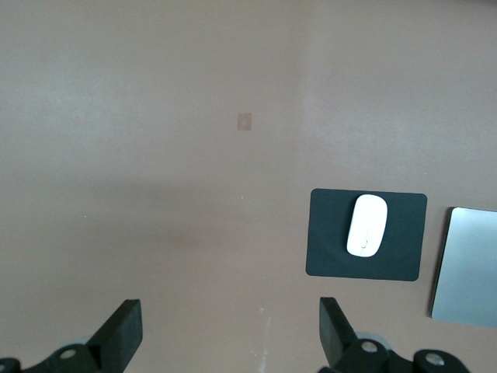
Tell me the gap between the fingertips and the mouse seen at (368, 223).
42.3 cm
